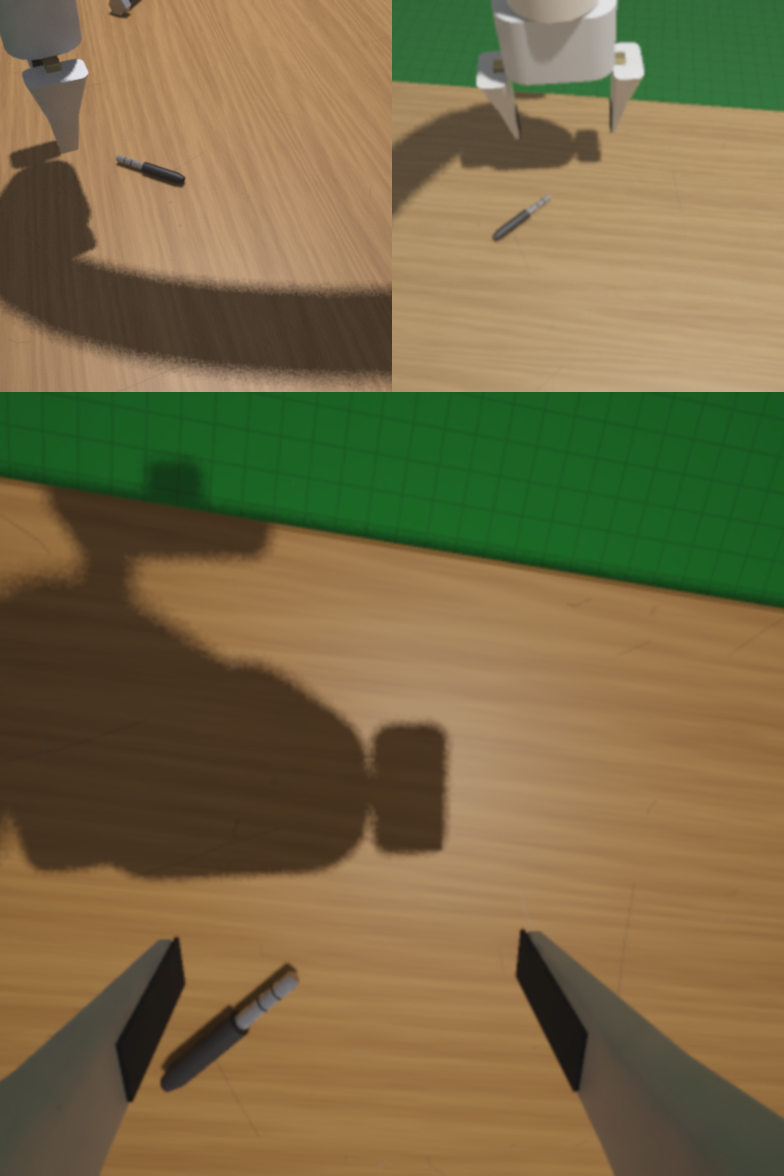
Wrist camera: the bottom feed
The depth of the plug at [224, 1036] is 0.18 m.
In this image, the depth of the surface at [489, 1116] is roughly 0.22 m.
Taking depth into account, the surface at [736, 621] and the plug at [224, 1036] are 0.23 m apart.
Looking through the camera, the surface at [736, 621] is about 0.18 m away.
The range from the camera to the surface at [94, 416] is 0.76 m.
Depth-wise, of the surface at [465, 950] and the surface at [398, 435], the nearer is the surface at [465, 950].
Along the camera's viewing axis, the surface at [765, 775] is 0.19 m out.
Taking depth into account, the surface at [398, 435] and the surface at [94, 416] are 0.51 m apart.
